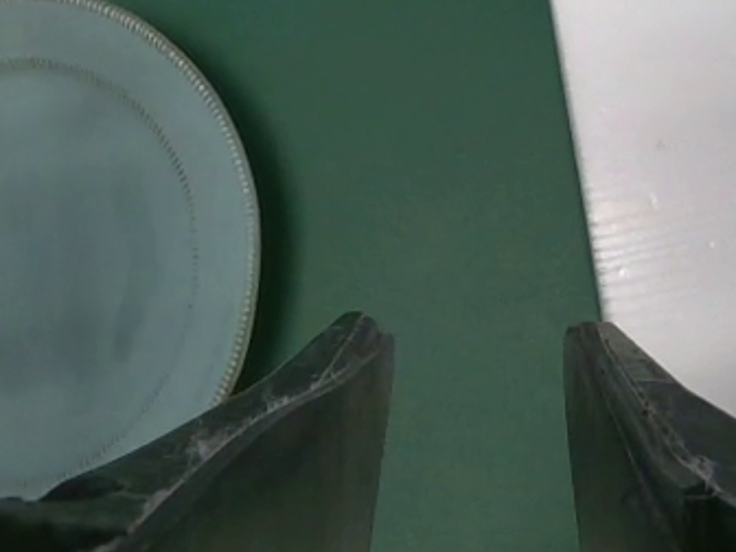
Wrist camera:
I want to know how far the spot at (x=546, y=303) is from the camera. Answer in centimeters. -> 29.8
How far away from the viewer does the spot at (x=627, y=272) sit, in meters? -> 0.290
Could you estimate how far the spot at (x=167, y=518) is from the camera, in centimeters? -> 6.5
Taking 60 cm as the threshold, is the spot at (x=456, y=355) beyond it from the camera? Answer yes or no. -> no
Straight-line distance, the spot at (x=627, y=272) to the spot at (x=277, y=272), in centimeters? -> 13.0
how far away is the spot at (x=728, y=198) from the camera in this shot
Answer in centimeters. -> 28.1
